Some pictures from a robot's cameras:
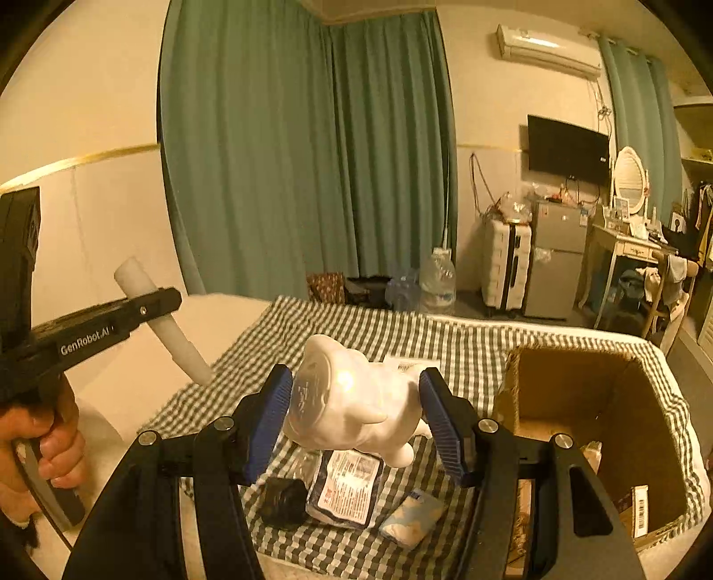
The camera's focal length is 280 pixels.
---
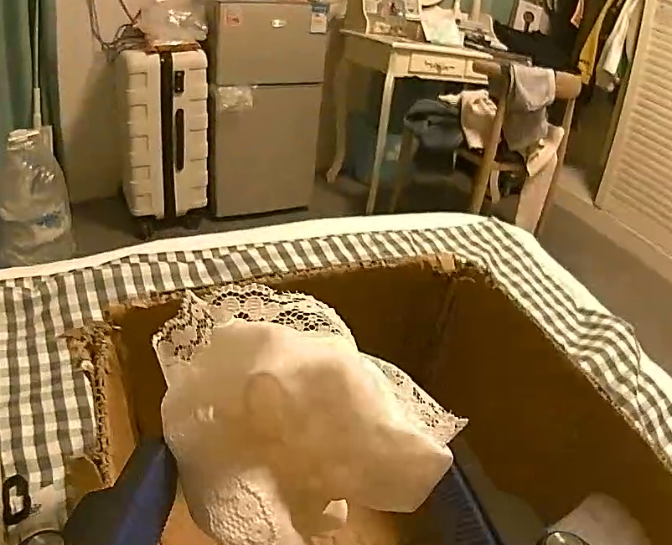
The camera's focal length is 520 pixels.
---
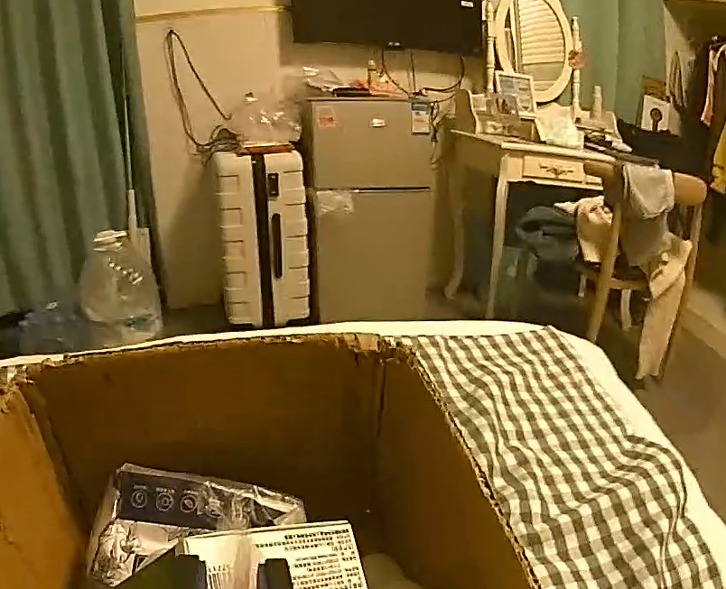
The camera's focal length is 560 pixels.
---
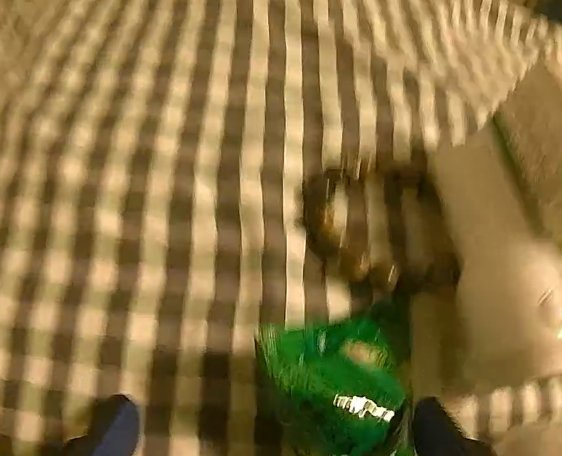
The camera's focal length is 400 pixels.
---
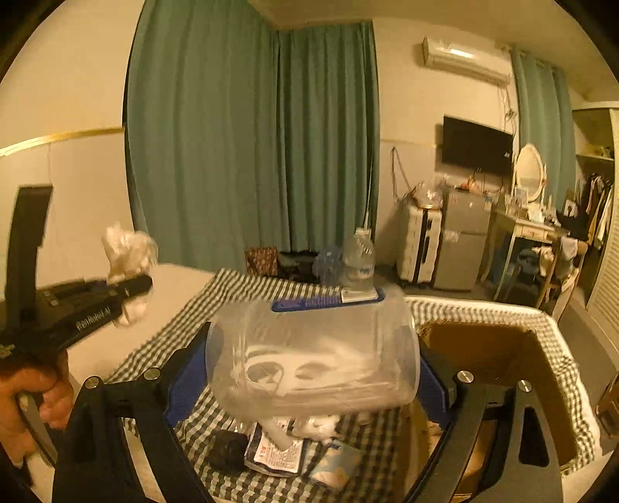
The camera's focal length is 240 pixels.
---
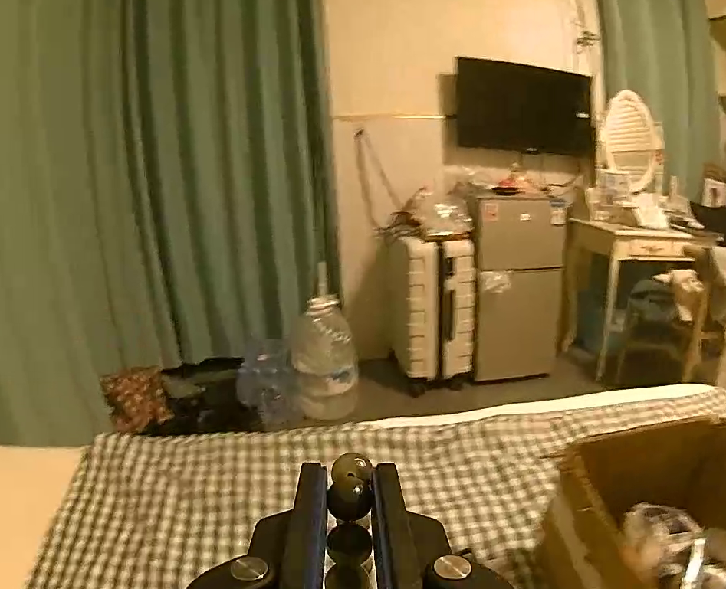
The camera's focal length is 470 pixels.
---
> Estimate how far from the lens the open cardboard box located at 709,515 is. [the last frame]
374 mm.
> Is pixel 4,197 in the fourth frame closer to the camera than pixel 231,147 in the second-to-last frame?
Yep.
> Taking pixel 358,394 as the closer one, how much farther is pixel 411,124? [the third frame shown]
1425 mm.
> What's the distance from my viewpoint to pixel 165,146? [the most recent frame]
1907 mm.
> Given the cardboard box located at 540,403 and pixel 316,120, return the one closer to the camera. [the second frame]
The cardboard box located at 540,403.
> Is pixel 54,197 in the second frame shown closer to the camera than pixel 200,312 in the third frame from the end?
Nope.
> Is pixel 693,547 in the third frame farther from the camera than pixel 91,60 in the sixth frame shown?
Nope.
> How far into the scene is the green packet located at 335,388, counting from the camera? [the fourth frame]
96 mm.
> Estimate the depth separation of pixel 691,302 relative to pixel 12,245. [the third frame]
411 mm.
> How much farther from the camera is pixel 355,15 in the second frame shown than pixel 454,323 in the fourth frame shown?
1720 mm.
